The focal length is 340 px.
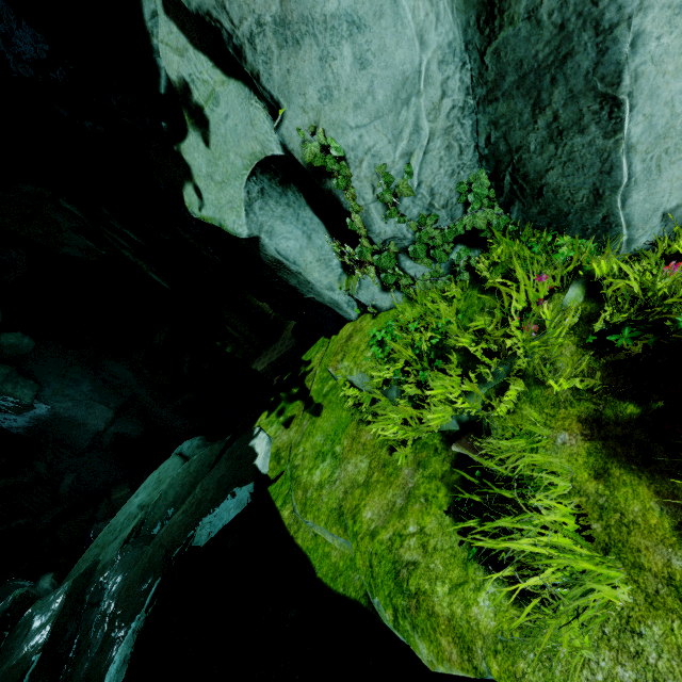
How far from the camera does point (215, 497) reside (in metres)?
6.70

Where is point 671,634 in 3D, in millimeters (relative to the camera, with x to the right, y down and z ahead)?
(1488, 1320, 1533)

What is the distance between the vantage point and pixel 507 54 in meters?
2.41

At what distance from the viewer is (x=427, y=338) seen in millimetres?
3334

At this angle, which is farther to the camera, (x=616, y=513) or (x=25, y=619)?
(x=25, y=619)

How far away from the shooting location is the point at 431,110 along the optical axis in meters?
2.82

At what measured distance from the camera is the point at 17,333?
14695 millimetres

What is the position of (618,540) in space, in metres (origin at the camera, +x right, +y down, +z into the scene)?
(1.48, 1.06, 1.81)

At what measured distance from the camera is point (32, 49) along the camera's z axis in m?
4.14

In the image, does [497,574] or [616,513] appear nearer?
[616,513]

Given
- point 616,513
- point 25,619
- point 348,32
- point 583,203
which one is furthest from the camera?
point 25,619

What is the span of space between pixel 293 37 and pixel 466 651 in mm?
4574

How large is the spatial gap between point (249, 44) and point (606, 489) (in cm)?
418

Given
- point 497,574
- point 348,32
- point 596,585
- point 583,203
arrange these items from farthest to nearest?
point 583,203 → point 348,32 → point 497,574 → point 596,585

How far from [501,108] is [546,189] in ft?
2.48

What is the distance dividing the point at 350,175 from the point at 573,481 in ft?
9.86

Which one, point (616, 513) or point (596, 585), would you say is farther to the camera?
point (616, 513)

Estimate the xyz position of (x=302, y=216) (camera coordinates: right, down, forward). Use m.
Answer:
(-0.50, -1.60, 4.38)

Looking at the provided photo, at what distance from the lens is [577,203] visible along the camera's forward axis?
2787mm

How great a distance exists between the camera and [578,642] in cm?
155

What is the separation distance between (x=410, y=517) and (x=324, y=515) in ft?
5.06

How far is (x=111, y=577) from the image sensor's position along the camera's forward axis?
26.3ft

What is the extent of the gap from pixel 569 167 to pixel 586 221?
0.48 metres
